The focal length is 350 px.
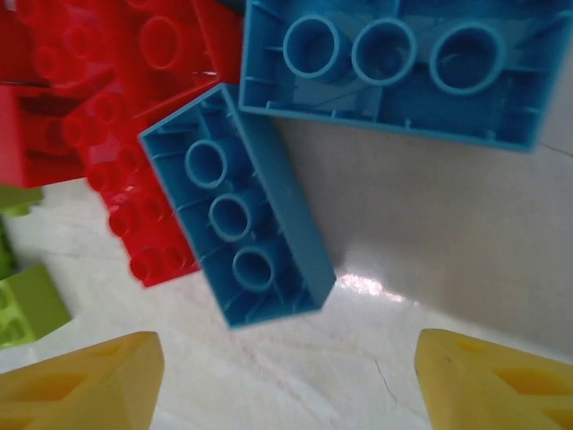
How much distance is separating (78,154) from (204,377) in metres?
0.10

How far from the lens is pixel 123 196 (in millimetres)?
116

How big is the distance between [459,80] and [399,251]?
0.05m

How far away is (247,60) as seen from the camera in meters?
0.09

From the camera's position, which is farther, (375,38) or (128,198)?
(128,198)

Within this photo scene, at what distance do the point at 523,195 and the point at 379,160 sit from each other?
1.47 inches

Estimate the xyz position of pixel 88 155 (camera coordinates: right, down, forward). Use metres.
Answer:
(-0.064, -0.020, 0.116)

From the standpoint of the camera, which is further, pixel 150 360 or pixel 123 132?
pixel 123 132

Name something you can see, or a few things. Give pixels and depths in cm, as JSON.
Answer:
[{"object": "upturned blue lego", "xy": [237, 224], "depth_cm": 10.5}]

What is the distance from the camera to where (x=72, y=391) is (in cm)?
6.1

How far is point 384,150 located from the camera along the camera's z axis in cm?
9.9

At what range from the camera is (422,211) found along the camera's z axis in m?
0.10

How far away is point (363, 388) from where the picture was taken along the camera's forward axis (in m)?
0.12

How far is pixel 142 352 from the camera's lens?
0.08 m

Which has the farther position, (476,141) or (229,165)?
(229,165)

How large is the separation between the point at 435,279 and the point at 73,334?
0.570 feet

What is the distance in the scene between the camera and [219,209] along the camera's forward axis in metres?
0.10

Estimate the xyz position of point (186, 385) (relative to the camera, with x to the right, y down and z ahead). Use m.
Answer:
(-0.043, 0.076, 0.156)
